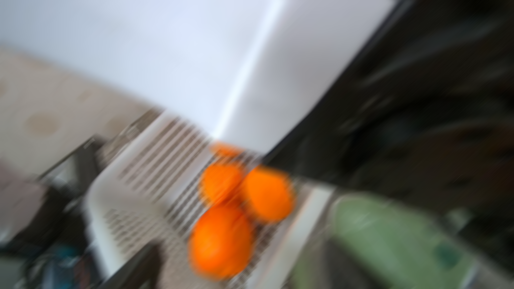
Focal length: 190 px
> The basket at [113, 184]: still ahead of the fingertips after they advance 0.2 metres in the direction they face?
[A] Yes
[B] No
[B] No
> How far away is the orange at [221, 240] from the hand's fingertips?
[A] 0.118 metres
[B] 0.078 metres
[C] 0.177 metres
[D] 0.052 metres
[A] 0.118 metres
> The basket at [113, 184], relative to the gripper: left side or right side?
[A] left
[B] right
[A] left
